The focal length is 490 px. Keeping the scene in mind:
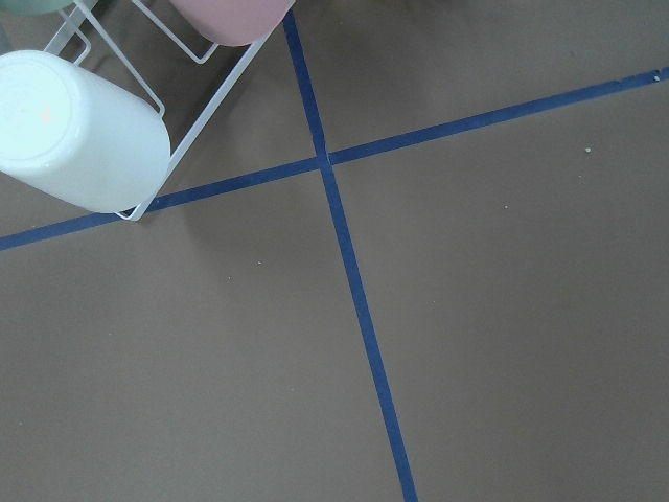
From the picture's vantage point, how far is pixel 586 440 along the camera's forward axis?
36.5 cm

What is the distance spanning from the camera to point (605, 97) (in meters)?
0.371

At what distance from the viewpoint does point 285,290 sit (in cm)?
37.1

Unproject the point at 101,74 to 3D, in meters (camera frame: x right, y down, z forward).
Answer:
(-0.180, -0.139, 0.376)

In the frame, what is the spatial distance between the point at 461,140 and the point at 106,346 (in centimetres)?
31.4

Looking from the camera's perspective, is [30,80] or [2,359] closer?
[30,80]

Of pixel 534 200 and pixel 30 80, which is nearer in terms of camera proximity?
pixel 30 80

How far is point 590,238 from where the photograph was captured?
0.369m

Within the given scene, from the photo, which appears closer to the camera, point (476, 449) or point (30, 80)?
point (30, 80)

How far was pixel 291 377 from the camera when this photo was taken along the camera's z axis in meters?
0.369

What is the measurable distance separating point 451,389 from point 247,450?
0.528ft

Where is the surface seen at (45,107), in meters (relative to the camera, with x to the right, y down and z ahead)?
(-0.127, -0.065, 0.213)

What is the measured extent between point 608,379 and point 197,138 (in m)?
0.363

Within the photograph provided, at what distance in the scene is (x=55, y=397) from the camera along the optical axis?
371mm

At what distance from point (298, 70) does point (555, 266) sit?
24.7cm

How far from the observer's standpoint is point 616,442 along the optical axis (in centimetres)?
36.5

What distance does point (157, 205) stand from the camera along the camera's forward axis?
1.227 feet

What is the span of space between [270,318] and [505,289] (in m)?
0.180

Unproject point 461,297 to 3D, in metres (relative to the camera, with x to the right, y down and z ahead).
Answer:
(0.096, 0.033, 0.369)

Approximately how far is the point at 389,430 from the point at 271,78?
28.3 centimetres

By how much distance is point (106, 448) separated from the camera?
370 millimetres
